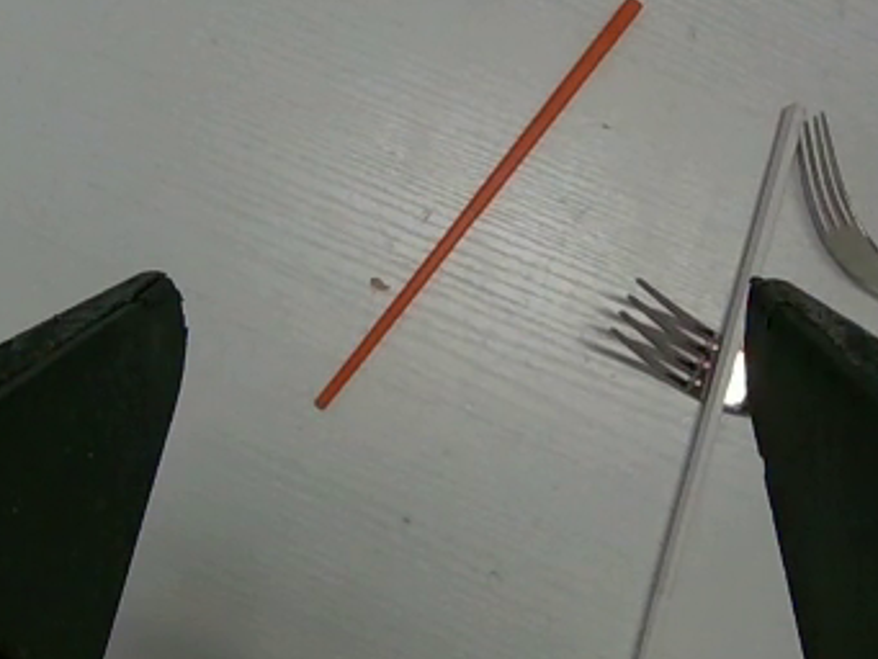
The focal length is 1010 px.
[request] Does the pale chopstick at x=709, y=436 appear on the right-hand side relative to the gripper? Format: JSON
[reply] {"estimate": true}
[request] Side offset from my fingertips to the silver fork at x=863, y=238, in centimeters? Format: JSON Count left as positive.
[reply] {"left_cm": -14.3}
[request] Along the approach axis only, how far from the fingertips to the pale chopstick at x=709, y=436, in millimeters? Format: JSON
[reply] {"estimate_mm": 76}
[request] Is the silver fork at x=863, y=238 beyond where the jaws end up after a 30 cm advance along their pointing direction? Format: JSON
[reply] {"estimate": false}
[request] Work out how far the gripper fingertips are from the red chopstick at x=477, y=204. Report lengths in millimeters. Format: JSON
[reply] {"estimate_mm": 213}
